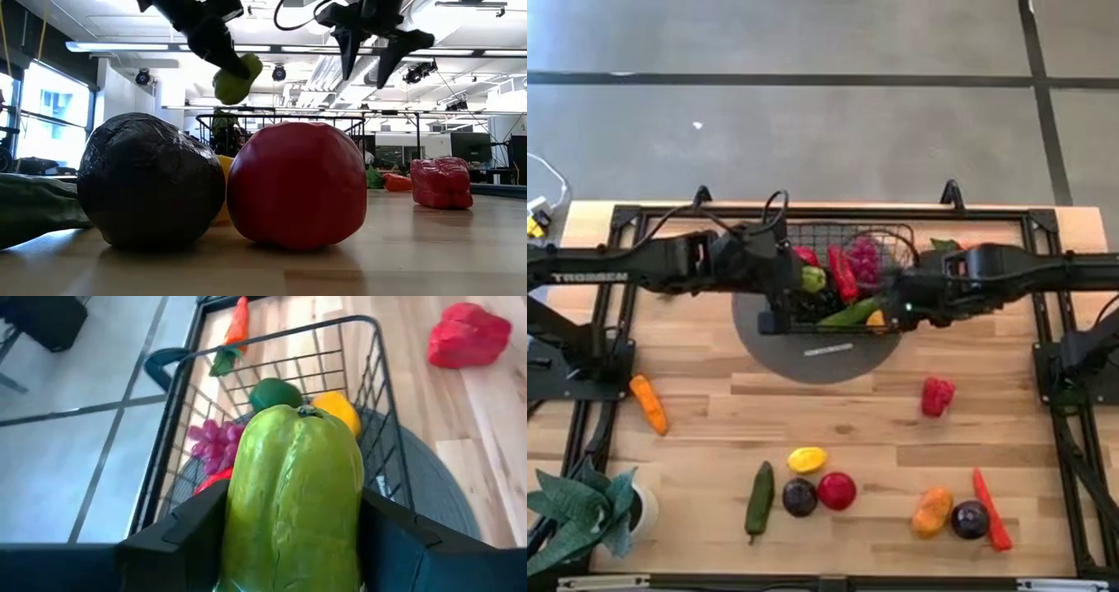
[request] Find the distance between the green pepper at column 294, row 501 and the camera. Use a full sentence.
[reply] Measured from the camera, the green pepper at column 294, row 501 is 7.4 centimeters away.
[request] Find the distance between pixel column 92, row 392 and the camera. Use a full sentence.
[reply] Measured from the camera, pixel column 92, row 392 is 215.6 centimeters away.
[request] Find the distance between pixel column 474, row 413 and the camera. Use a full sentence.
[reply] Measured from the camera, pixel column 474, row 413 is 29.1 centimeters away.
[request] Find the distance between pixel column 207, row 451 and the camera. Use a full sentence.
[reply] Measured from the camera, pixel column 207, row 451 is 29.1 centimeters away.
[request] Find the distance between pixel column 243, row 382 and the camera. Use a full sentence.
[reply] Measured from the camera, pixel column 243, row 382 is 43.2 centimeters away.
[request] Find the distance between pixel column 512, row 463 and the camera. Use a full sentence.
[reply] Measured from the camera, pixel column 512, row 463 is 25.8 centimeters away.
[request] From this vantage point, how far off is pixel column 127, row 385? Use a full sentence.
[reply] The estimated depth of pixel column 127, row 385 from the camera is 203.1 centimeters.
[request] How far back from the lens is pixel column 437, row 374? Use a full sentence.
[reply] The range from the camera to pixel column 437, row 374 is 32.5 centimeters.
